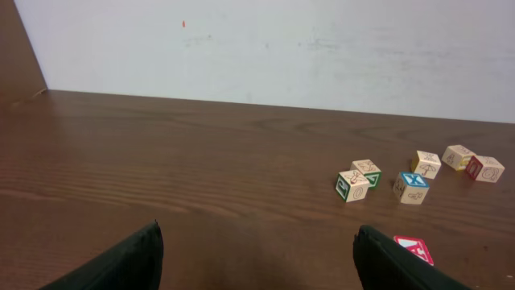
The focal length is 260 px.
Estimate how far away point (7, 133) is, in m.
0.450
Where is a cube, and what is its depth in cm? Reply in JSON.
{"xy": [410, 185], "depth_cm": 34.0}
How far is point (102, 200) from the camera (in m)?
0.327
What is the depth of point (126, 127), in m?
0.490
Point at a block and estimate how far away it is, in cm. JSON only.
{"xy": [365, 166], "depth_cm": 37.1}
